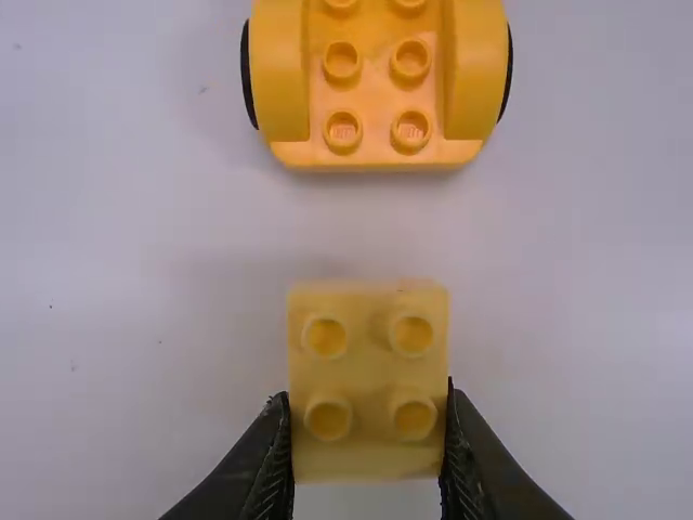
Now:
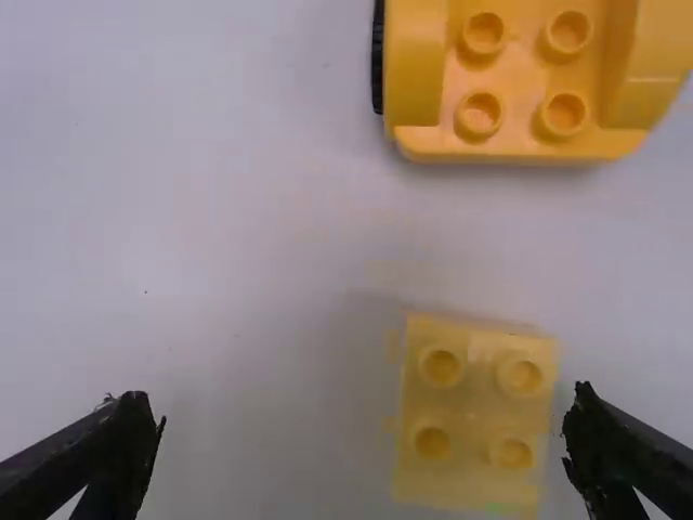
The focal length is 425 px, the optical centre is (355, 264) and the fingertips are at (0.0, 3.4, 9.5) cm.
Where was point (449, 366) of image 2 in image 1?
[335, 334]
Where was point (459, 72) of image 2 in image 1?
[323, 93]
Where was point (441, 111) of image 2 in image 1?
[310, 127]
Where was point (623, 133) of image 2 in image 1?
[464, 143]
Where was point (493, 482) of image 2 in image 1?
[394, 450]
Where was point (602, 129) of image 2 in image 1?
[447, 140]
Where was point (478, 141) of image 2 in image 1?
[345, 153]
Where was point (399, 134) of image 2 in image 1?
[274, 149]
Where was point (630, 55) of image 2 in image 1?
[455, 81]
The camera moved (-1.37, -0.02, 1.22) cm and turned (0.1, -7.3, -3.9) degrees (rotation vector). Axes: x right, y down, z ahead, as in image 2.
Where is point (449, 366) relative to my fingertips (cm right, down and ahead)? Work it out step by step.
Same point in image 1: (335, 334)
Lens distortion: small
Corrected for the turn = (335, 334) rotated by (-0.1, 7.3, 3.9) degrees = (384, 335)
Disparity in x = 384 − 449 = -65 px
Pixels from centre = 384 − 355 = 29 px
Depth = (focal length × move right − pixels from centre × move ahead) / disparity = (425 × (-1.37) − 29 × 1.22) / (-65) = (-582.25 − 35.38) / (-65) = -617.63 / (-65) = 9.5 cm
Right of the camera = (x − centre x) × depth / focal length = (449 − 355) × 9.5 / 425 = 2.1 cm
Down from the camera = (y − centre y) × depth / focal length = (366 − 264) × 9.5 / 425 = 2.3 cm
From the fingertips = (right, down, depth) − fingertips = (2.1, 2.3, 9.5) − (0.0, 3.4, 9.5) = (2.1, -1.1, 0.0) cm
Would the fingertips close on that exact spot? maybe
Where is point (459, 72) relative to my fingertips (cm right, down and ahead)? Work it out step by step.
Same point in image 1: (323, 93)
Lens distortion: small
Corrected for the turn = (323, 93) rotated by (-0.1, 7.3, 3.9) degrees = (389, 94)
Disparity in x = 389 − 459 = -70 px
Pixels from centre = 389 − 355 = 34 px
Depth = (focal length × move right − pixels from centre × move ahead) / disparity = (425 × (-1.37) − 34 × 1.22) / (-70) = (-582.25 − 41.48) / (-70) = -623.73 / (-70) = 8.9 cm
Right of the camera = (x − centre x) × depth / focal length = (459 − 355) × 8.9 / 425 = 2.2 cm
Down from the camera = (y − centre y) × depth / focal length = (72 − 264) × 8.9 / 425 = -4.0 cm
From the fingertips = (right, down, depth) − fingertips = (2.2, -4.0, 8.9) − (0.0, 3.4, 9.5) = (2.2, -7.4, -0.6) cm
Would the fingertips close on that exact spot? no
